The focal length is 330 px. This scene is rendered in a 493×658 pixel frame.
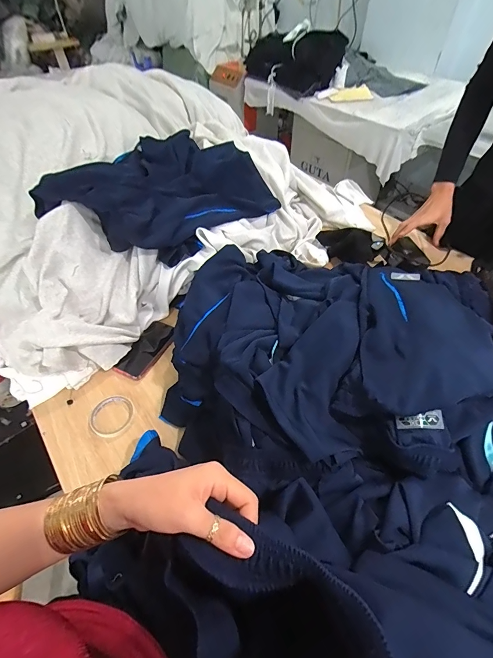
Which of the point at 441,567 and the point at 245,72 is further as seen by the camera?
the point at 245,72

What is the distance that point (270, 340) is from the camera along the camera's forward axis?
56.8 centimetres

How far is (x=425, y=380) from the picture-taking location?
0.464m

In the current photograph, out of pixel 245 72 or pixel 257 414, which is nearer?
pixel 257 414

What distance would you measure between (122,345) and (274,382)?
408 mm

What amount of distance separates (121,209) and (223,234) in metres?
0.246

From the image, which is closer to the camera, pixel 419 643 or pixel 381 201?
pixel 419 643

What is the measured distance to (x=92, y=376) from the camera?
745 mm

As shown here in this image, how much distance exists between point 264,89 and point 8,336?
212.6 cm

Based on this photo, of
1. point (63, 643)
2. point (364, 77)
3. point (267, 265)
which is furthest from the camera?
point (364, 77)

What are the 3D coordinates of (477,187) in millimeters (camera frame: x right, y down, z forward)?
(623, -382, 889)

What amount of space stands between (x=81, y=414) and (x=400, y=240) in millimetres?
938

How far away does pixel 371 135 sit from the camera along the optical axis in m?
1.757

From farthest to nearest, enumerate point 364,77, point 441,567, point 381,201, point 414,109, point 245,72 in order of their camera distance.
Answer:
point 381,201, point 245,72, point 364,77, point 414,109, point 441,567

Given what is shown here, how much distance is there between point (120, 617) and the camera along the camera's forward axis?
1.268 ft

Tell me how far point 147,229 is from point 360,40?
2.341 m

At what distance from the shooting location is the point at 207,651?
31.7 cm

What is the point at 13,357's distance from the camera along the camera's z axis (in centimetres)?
72.1

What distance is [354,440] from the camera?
51.0cm

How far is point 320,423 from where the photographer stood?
499mm

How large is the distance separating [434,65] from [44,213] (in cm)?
234.5

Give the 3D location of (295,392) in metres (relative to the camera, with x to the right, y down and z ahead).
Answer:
(0.076, 0.097, 0.508)

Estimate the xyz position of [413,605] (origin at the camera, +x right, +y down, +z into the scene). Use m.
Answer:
(0.181, 0.300, 0.358)
